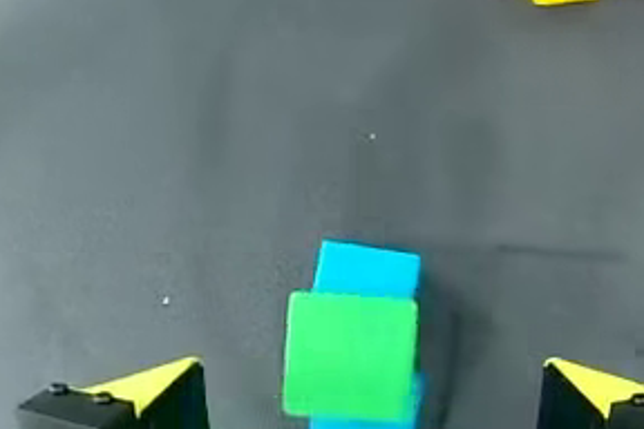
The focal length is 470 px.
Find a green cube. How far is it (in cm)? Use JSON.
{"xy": [347, 340], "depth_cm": 10.5}
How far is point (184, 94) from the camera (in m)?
0.19
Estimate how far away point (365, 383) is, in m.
0.10
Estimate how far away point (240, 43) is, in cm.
19.0
